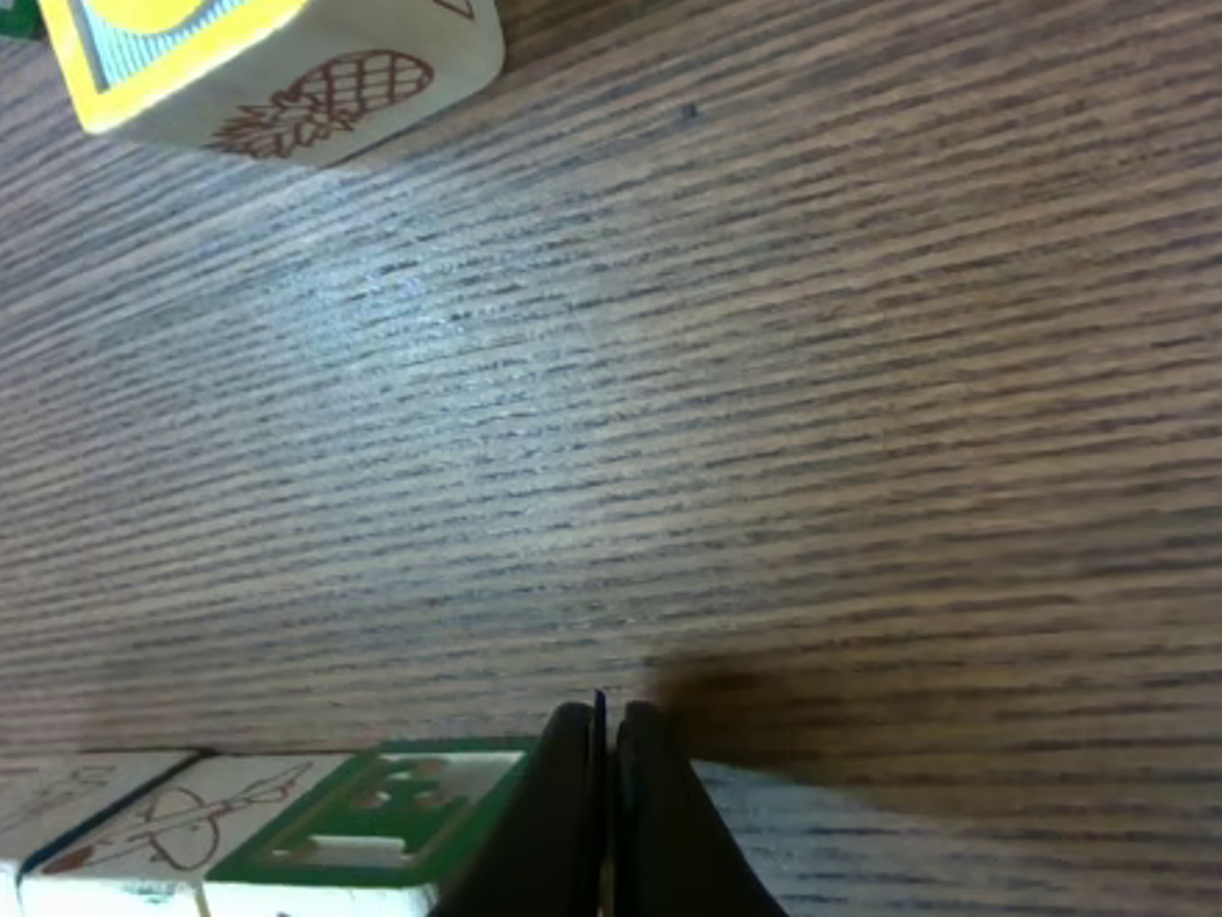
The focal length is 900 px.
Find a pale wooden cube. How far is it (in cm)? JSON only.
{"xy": [268, 37], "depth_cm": 7.2}
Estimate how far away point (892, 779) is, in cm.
9.2
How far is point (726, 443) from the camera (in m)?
0.094
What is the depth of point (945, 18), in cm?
8.0
